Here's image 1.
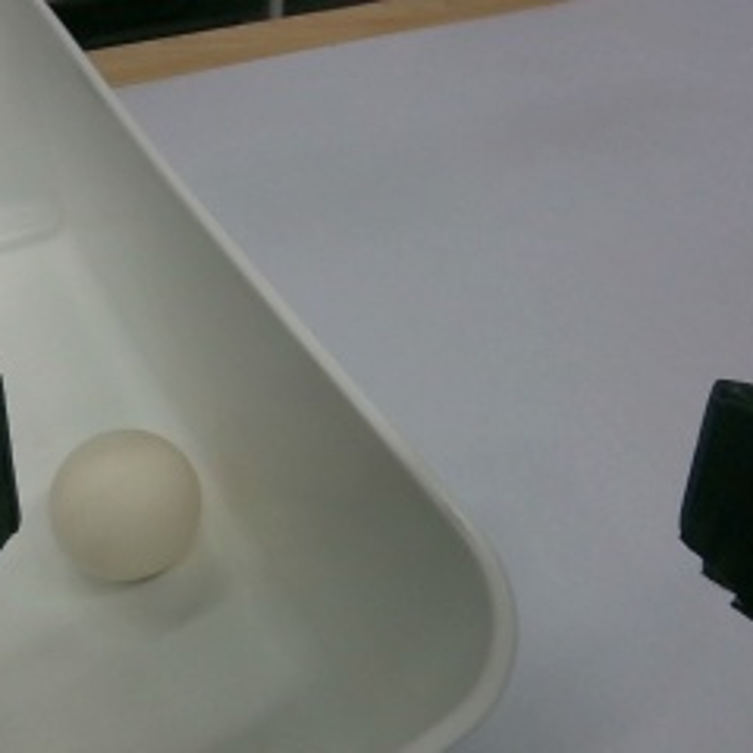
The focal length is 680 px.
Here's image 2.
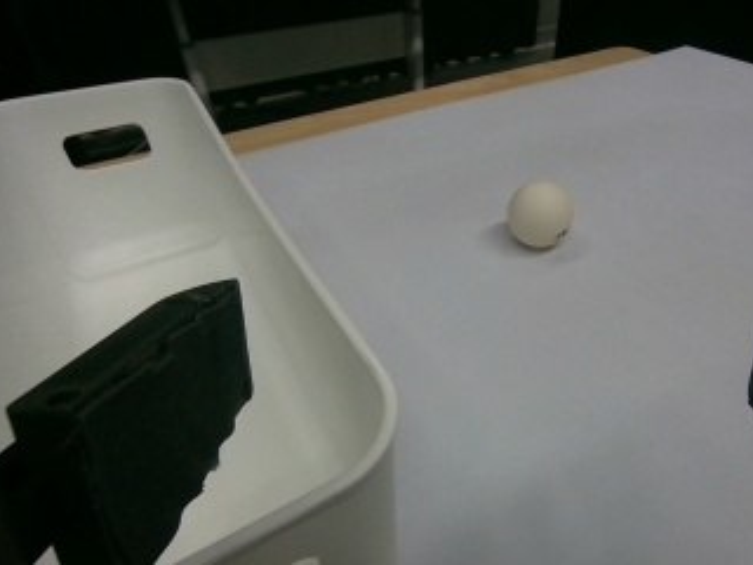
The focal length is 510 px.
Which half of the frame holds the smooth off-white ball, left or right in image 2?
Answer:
right
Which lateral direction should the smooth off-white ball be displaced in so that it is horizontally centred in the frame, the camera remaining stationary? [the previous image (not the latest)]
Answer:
right
